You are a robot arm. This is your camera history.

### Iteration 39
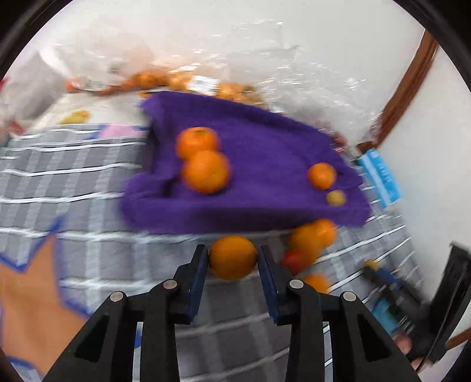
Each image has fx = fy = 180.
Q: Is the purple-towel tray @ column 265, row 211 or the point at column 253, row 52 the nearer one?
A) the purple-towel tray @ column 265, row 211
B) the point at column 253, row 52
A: A)
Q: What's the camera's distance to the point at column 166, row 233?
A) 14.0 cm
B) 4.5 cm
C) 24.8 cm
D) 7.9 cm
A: A)
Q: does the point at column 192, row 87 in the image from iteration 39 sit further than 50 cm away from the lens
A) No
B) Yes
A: A)
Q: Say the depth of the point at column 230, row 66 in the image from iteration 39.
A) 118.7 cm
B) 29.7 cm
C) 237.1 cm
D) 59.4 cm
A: B)

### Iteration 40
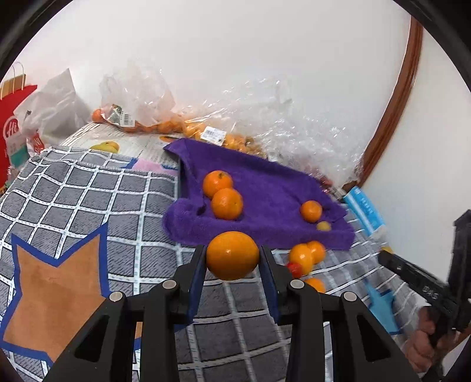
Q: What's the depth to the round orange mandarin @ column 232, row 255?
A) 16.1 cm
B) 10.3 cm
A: B)
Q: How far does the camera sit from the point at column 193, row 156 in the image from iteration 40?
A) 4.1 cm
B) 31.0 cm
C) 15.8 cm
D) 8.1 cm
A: B)
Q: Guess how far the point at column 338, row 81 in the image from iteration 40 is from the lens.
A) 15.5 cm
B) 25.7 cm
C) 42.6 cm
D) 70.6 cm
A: C)
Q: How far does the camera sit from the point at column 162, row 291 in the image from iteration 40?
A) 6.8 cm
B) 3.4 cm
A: A)
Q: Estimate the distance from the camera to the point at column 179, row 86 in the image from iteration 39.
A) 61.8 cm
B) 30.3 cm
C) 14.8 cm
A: B)
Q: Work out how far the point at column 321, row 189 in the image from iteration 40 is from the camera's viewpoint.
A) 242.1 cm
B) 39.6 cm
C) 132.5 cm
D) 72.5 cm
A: B)
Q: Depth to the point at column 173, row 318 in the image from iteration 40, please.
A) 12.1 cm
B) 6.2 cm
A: B)
